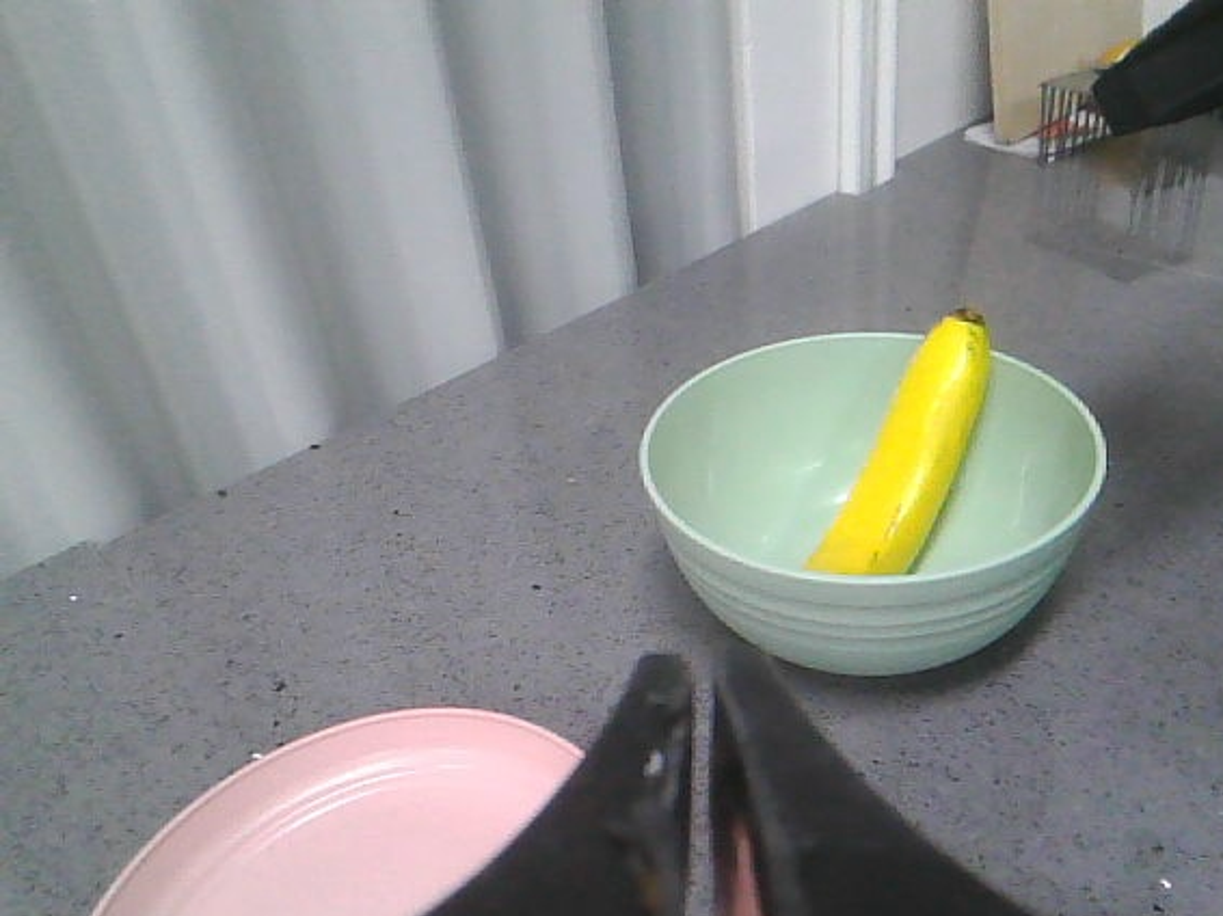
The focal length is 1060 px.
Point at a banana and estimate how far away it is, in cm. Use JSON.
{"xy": [886, 519], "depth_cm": 47.3}
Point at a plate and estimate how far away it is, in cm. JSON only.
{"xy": [342, 832], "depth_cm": 41.9}
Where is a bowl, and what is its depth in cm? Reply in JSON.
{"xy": [757, 448], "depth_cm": 53.6}
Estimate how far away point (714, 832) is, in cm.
10.2
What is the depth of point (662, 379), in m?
0.715
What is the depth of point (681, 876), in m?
0.089
